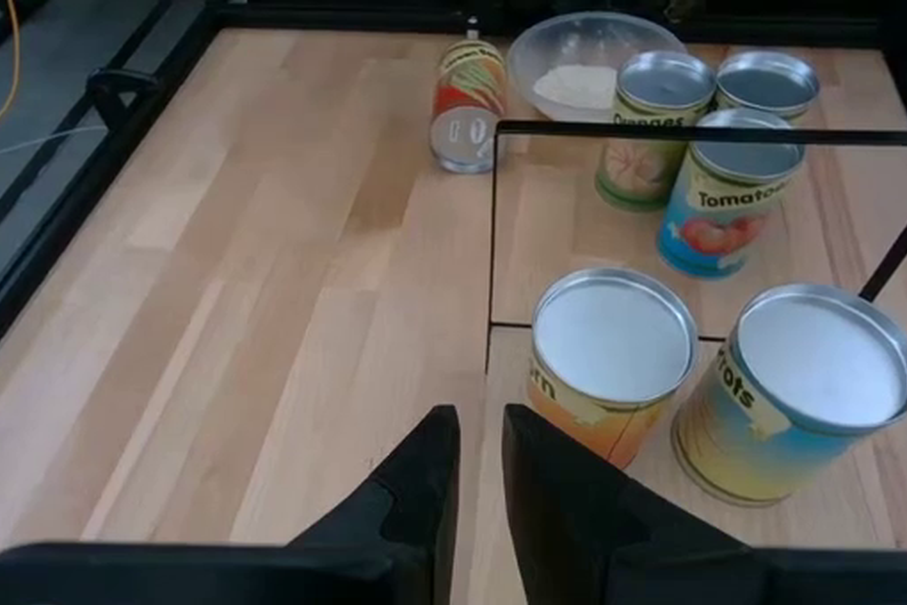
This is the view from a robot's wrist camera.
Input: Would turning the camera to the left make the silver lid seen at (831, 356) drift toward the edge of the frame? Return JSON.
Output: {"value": "yes"}
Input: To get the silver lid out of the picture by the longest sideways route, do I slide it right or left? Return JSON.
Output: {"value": "left"}
